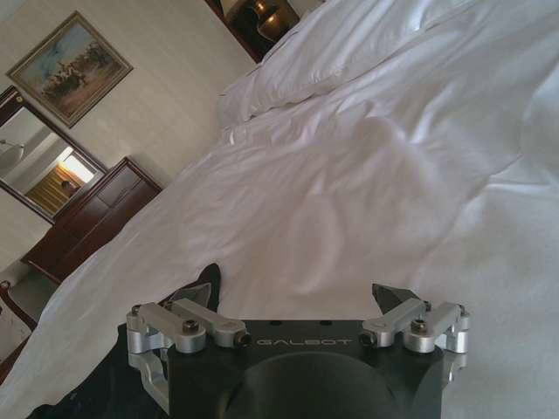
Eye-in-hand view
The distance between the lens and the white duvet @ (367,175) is 32.2 centimeters.
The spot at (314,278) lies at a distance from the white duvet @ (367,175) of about 11.2 centimeters.
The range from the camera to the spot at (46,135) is 293.2 centimeters.
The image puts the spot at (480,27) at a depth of 37.0 centimeters.
